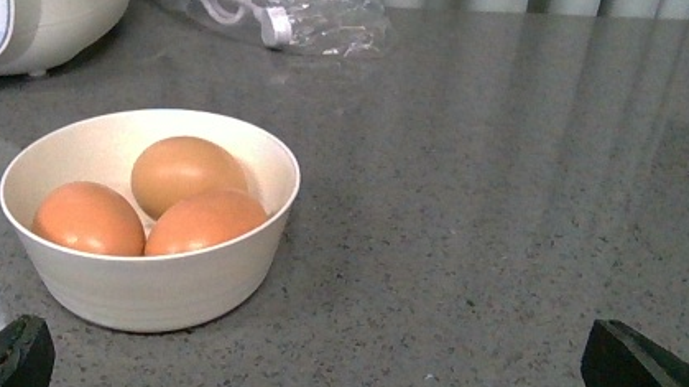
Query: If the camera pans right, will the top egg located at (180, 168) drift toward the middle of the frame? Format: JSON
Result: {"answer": "no"}
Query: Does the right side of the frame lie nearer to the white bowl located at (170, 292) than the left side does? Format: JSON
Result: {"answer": "no"}
